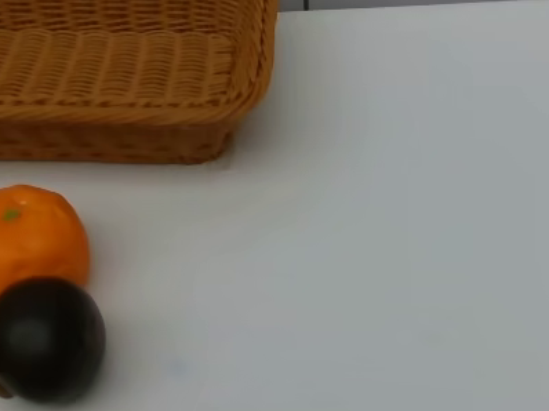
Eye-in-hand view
[request] How far is the spot at pixel (x=534, y=106) from where the picture was taken?
[reply] 58.1 centimeters
[request] How far into the scene is the spot at pixel (x=291, y=388), counting from the camera?
[reply] 42.6 centimeters
[request] the camera and the spot at pixel (x=82, y=265) less than 100 centimeters apart? Write 1 for yes and 0 for no.
[reply] 1
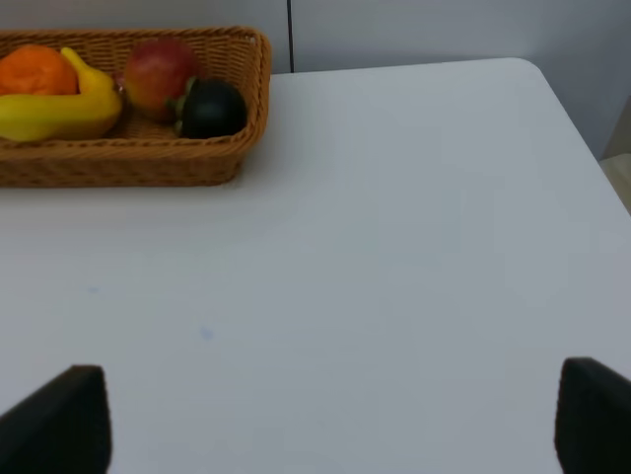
[request] How far is the spot at pixel (x=593, y=408) from where the picture was taken?
[reply] 10.5 centimeters
[request] How far into the scene is the spot at pixel (x=305, y=75), counting from the camera?
[reply] 66.4 centimeters
[request] the camera and the spot at pixel (x=216, y=167) less than 70 centimeters apart? Write 1 for yes and 0 for no.
[reply] 1
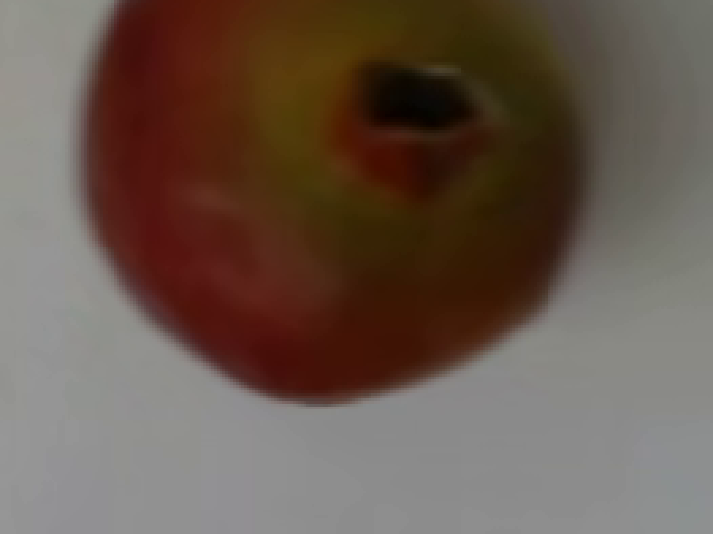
[request] How far is the spot at pixel (x=245, y=112) from where the picture was taken?
[reply] 21.3 centimeters
[request] How far into the scene is the spot at pixel (x=280, y=445), counting from the camera?
[reply] 30.1 centimeters
[request] the camera and the spot at pixel (x=17, y=443) less than 50 centimeters apart? Write 1 for yes and 0 for no.
[reply] 1
